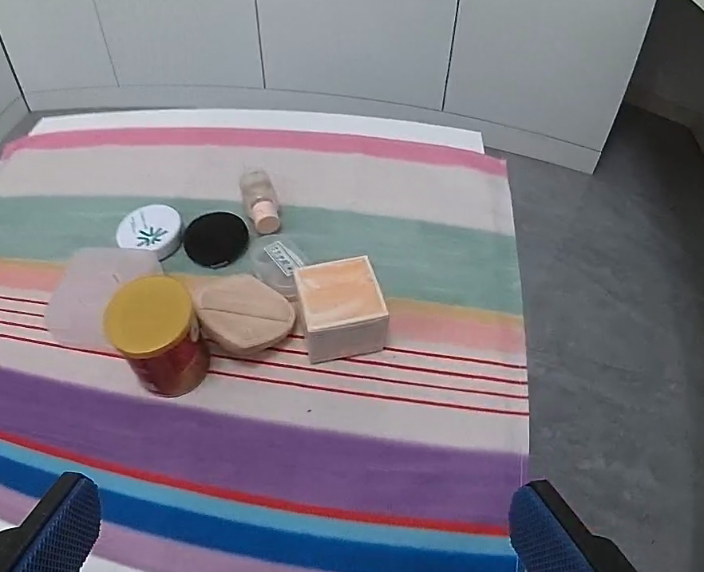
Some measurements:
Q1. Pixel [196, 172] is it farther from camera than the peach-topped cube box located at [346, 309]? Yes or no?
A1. Yes.

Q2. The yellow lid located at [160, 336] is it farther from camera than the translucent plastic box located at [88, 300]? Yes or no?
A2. No.

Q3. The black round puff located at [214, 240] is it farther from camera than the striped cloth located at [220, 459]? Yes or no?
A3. Yes.

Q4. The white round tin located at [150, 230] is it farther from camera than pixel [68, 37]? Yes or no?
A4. No.

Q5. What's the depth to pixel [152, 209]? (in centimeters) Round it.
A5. 39 cm or so.

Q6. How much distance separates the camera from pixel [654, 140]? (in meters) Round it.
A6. Roughly 1.40 m from the viewpoint.

